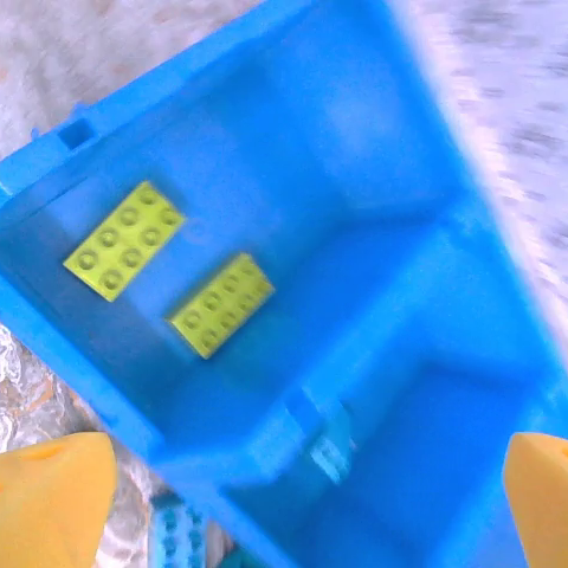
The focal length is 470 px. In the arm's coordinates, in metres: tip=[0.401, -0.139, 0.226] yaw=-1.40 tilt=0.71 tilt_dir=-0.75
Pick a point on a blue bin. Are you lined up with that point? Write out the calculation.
Blue bin: pixel (342, 431)
Where the gripper would land if lowered straight down: (104, 334)
Error right in the picture: about 0.153 m
Error up in the picture: about -0.078 m
Picture right, in the arm's axes = (cos(yaw), sin(yaw)) = (cos(-1.40), sin(-1.40)) = (0.170, -0.985)
Picture up, in the arm's axes = (-sin(yaw), cos(yaw)) = (0.985, 0.170)
Move = error right * picture right + error up * picture up = 0.153 * (0.170, -0.985) + (-0.078) * (0.985, 0.170) = (-0.051, -0.164) m
New position = tip + move = (0.401, -0.139) + (-0.051, -0.164) = (0.350, -0.303) m
Length of the move = sqrt((-0.051)^2 + (-0.164)^2) = 0.172 m
Lined up (within 0.02 m)? 0.172 >= 0.02, so no
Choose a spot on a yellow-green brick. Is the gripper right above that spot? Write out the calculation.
Yellow-green brick: pixel (140, 225)
Where the gripper would land if lowered straight down: (104, 334)
Error right in the picture: about 0.017 m
Error up in the picture: about 0.062 m
Picture right, in the arm's axes = (cos(yaw), sin(yaw)) = (cos(-1.40), sin(-1.40)) = (0.170, -0.985)
Picture up, in the arm's axes = (-sin(yaw), cos(yaw)) = (0.985, 0.170)
Move = error right * picture right + error up * picture up = 0.017 * (0.170, -0.985) + 0.062 * (0.985, 0.170) = (0.064, -0.006) m
New position = tip + move = (0.401, -0.139) + (0.064, -0.006) = (0.465, -0.145) m
Length of the move = sqrt(0.064^2 + (-0.006)^2) = 0.064 m
Lined up (within 0.02 m)? 0.064 >= 0.02, so no
